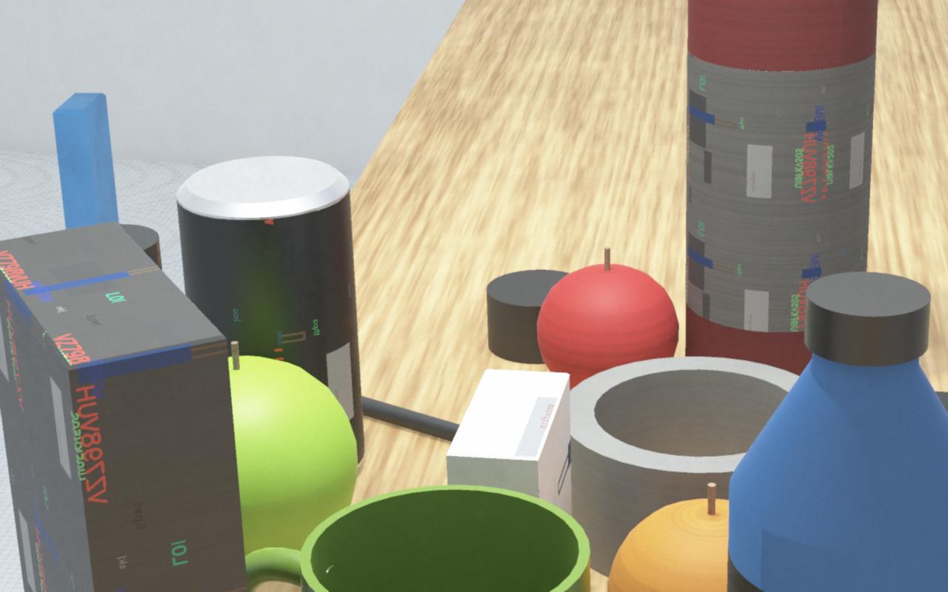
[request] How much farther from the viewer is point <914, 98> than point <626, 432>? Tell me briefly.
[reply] 50.6 cm, approximately.
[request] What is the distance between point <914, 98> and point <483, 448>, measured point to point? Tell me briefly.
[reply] Close to 72.3 cm.
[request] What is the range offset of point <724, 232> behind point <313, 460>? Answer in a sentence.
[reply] It's 11.7 cm deeper.
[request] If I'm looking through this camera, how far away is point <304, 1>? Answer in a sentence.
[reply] It's about 333.7 cm away.
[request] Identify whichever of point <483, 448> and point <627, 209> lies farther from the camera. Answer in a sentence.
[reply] Point <627, 209> is the farther one.
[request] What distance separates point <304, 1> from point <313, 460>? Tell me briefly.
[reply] Around 270.9 cm, point to point.
